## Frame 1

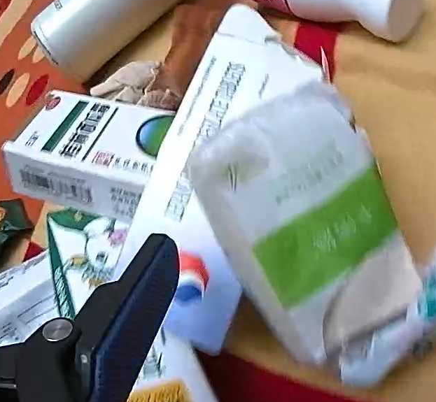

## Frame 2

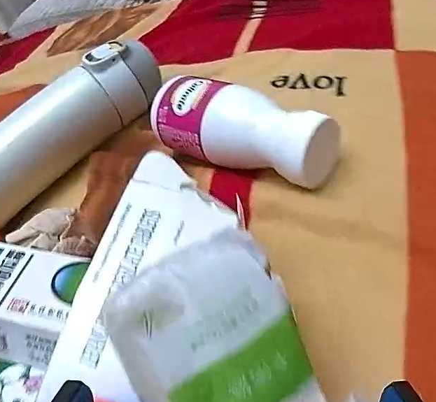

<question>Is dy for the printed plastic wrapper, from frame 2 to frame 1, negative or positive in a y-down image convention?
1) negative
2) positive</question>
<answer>1) negative</answer>
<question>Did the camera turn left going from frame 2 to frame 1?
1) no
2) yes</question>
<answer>2) yes</answer>
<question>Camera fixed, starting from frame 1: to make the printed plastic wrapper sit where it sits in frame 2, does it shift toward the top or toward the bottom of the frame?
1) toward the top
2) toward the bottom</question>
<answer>2) toward the bottom</answer>
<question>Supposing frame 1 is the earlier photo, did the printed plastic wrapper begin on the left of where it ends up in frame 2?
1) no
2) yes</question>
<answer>1) no</answer>
